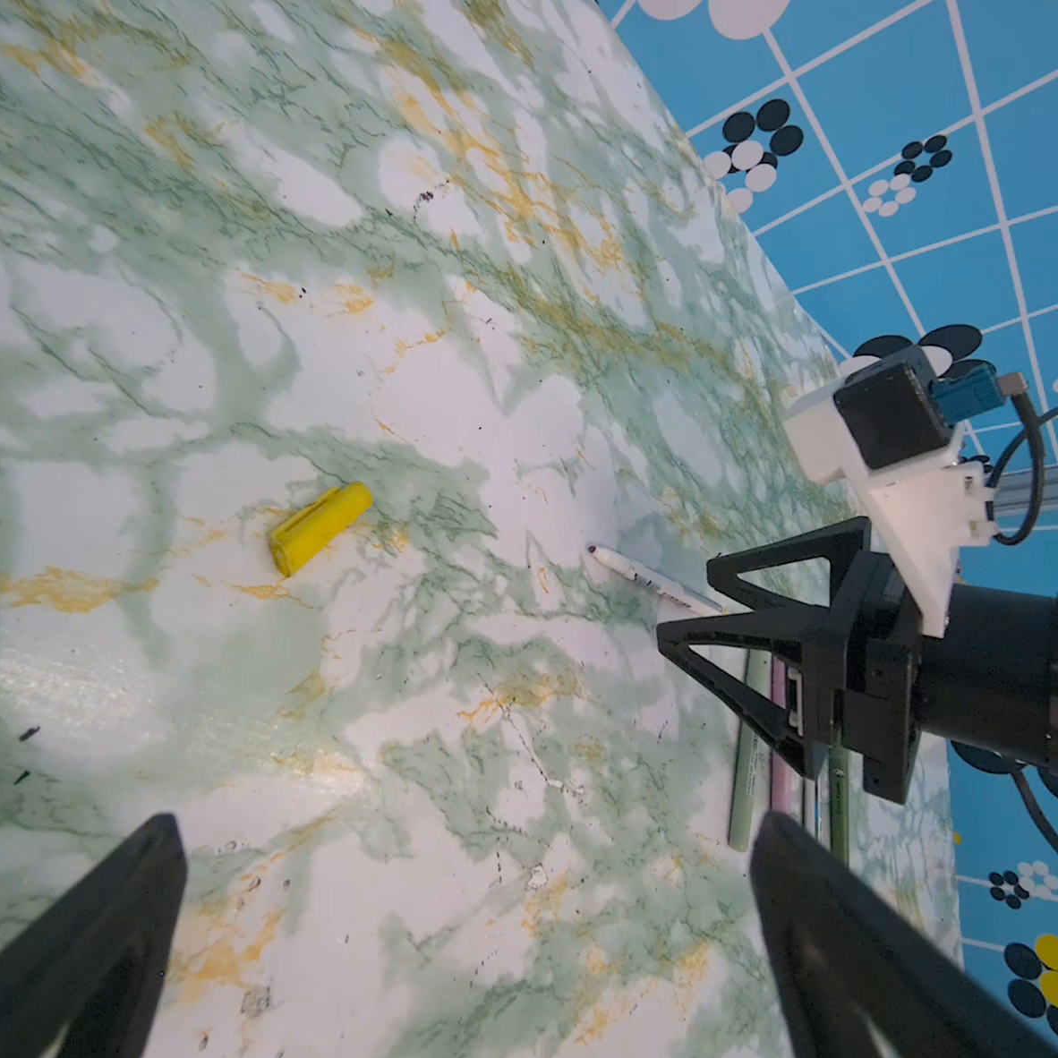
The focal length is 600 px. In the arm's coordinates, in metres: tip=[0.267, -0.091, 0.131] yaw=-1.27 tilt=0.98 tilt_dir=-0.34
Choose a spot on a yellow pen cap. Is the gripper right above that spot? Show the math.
Yellow pen cap: at (319, 527)
Spot straight below the gripper: (196, 766)
Offset right in the picture ≈ 0.029 m
Offset up in the picture ≈ 0.071 m
Picture right, in the arm's axes = (cos(yaw), sin(yaw)) = (cos(-1.27), sin(-1.27)) = (0.296, -0.955)
Picture up, in the arm's axes = (-sin(yaw), cos(yaw)) = (0.955, 0.296)
Move = offset right · picture right + offset up · picture up = 0.029 · (0.296, -0.955) + 0.071 · (0.955, 0.296) = (0.076, -0.007) m
Goal = tip + move = (0.267, -0.091) + (0.076, -0.007) = (0.343, -0.098) m
Distance to move = √(0.076² + (-0.007)²) = 0.076 m
Lined up (within 0.02 m)? 0.076 ≥ 0.02, so no
